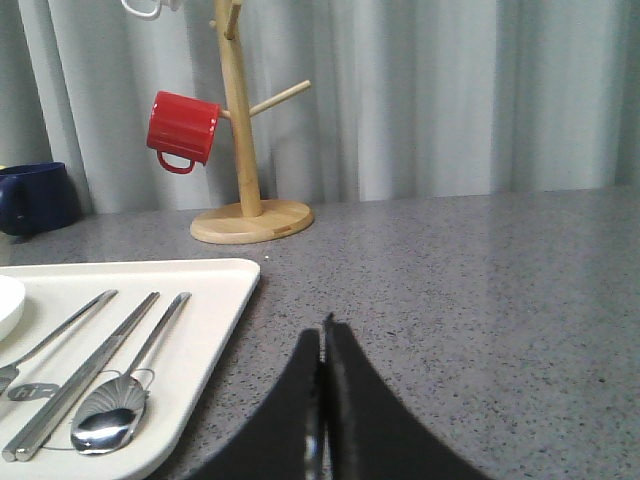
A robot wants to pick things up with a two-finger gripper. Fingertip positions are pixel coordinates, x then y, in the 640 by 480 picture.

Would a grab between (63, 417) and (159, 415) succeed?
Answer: Yes

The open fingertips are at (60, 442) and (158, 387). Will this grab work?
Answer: No

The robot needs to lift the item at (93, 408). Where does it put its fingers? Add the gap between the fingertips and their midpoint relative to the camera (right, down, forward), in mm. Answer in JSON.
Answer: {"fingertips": [[61, 417], [164, 405]], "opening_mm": 57, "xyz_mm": [-114, 102, 278]}

